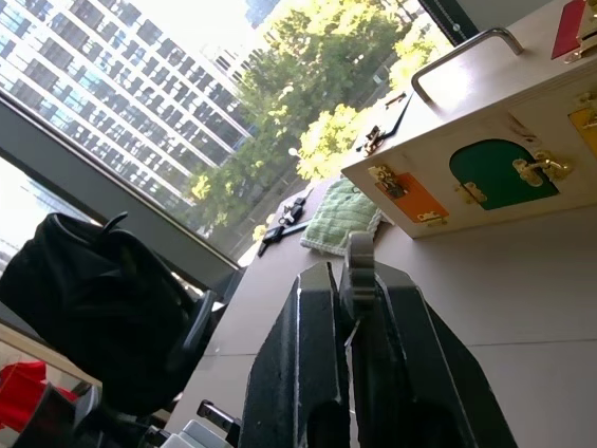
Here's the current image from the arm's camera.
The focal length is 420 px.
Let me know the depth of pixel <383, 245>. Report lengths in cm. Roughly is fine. Pixel <383, 245> sits about 51 centimeters away.
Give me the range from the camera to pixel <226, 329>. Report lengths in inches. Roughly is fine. Maybe 31 inches.
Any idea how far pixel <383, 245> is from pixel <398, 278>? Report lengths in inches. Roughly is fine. I get 17 inches.
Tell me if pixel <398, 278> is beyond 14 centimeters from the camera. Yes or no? no
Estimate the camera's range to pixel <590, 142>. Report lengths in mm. Looks like 278 millimeters.
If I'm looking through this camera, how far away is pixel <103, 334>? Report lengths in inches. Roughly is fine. It's about 34 inches away.
